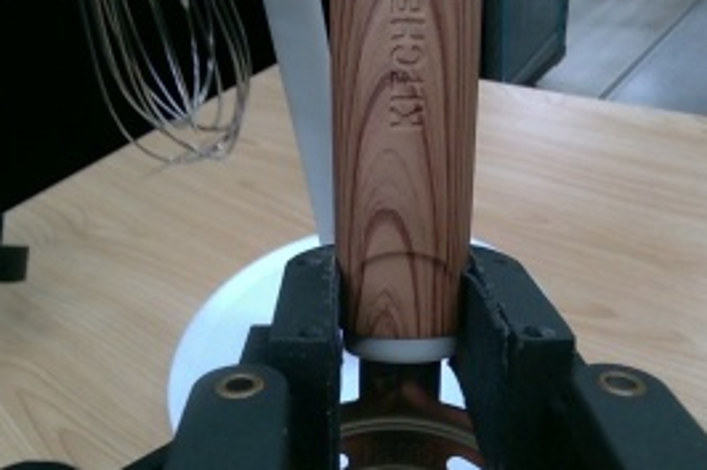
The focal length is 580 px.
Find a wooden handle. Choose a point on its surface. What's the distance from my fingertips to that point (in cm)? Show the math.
Where the fingertips would meet: at (411, 312), depth: about 11.2 cm
Wooden handle: at (402, 1), depth: about 8.9 cm
Forward = object depth - fingertip depth = 8.9 - 11.2 = -2.3 cm
Right of the fingertips: about -0.3 cm
Down from the fingertips: about -4.9 cm
Total distance = sqrt(forward^2 + right^2 + down^2) = sqrt((-2.3)^2 + (-0.3)^2 + (-4.9)^2) = 5.4 cm
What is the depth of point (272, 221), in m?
0.426
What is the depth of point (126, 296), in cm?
38.5
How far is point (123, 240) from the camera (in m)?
0.435
